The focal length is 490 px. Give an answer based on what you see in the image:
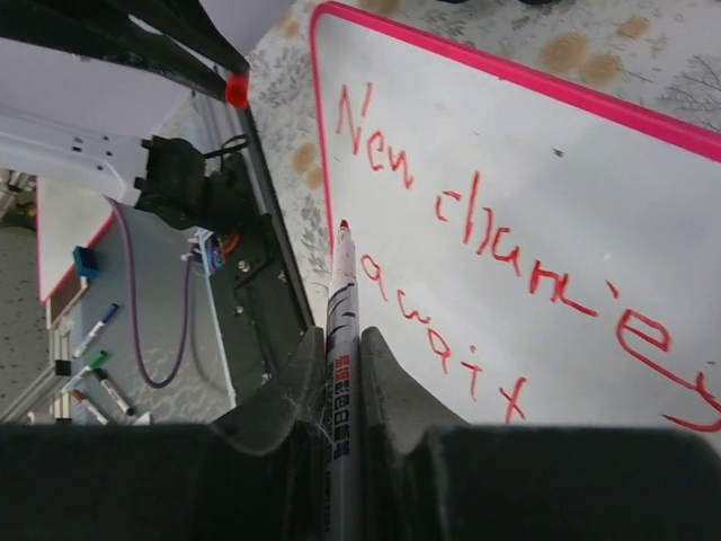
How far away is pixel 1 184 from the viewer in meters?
1.238

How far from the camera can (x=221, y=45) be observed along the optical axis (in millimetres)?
246

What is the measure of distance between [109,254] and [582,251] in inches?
33.18

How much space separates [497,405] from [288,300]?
1.004 ft

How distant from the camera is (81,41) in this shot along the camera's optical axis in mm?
220

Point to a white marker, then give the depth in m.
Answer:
(338, 310), 0.151 m

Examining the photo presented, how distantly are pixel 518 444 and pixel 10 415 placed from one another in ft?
3.669

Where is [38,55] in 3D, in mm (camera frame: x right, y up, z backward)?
(-464, 310, -686)

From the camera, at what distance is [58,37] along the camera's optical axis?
0.214 m

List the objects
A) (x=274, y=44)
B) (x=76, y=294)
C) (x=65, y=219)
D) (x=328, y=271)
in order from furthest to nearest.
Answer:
(x=65, y=219) > (x=76, y=294) > (x=274, y=44) > (x=328, y=271)

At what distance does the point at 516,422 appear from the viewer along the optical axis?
0.288 metres

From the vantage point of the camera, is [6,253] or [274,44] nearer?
[274,44]

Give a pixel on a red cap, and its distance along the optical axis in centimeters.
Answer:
(236, 88), 24.6 centimeters

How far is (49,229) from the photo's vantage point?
1042mm

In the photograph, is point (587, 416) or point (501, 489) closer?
point (501, 489)

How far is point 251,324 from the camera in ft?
1.891

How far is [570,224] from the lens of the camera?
199mm

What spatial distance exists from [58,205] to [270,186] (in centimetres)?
69.1

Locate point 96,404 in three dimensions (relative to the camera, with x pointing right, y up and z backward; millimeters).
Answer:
(-412, -208, -740)
